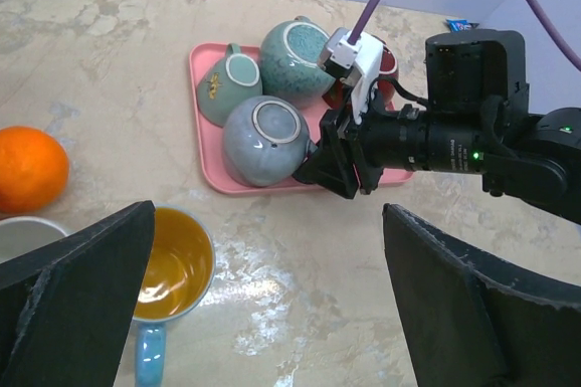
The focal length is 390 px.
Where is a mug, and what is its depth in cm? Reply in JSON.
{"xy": [232, 80], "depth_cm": 45.1}
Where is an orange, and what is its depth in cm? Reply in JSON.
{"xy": [17, 168], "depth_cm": 32.1}
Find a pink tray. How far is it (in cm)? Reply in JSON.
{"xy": [205, 54], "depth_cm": 53.3}
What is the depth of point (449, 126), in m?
0.329
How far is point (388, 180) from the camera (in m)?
0.544
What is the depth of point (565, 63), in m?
0.709
